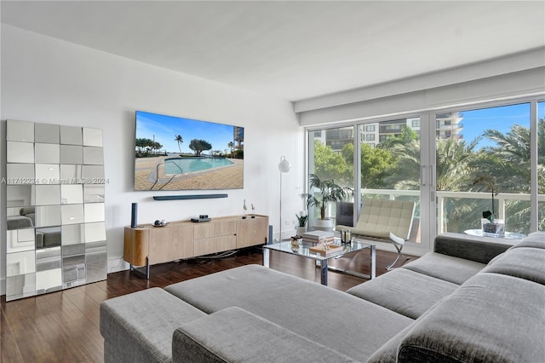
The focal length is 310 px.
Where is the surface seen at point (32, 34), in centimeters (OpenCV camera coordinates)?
(-239, -146, 308)

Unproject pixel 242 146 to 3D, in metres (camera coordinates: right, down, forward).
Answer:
(-0.48, -0.56, 4.94)

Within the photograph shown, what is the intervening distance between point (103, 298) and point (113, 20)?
101 inches

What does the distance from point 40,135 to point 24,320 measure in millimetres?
1692

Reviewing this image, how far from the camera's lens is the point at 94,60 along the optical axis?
3486 mm

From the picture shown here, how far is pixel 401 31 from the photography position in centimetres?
302

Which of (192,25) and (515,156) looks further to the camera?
(515,156)

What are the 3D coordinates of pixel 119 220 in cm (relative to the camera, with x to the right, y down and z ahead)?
(-182, 46, 369)

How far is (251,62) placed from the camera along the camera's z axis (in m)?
3.85

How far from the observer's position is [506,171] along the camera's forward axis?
155 inches

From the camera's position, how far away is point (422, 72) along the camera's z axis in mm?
4199

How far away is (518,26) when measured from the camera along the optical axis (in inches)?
115

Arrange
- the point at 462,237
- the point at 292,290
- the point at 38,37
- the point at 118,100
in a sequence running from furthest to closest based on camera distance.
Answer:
the point at 118,100 → the point at 38,37 → the point at 462,237 → the point at 292,290

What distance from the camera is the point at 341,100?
521 cm

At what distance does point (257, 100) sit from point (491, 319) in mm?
4893

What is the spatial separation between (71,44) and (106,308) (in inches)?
121

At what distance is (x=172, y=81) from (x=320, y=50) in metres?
2.00

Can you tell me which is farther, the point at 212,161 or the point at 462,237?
the point at 212,161

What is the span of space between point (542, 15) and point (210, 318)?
143 inches

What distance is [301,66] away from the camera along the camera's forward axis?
3994 mm

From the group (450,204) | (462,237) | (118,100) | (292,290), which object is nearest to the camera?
(292,290)

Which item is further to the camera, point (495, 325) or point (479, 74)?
point (479, 74)

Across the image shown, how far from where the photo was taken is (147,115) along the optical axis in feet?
12.6
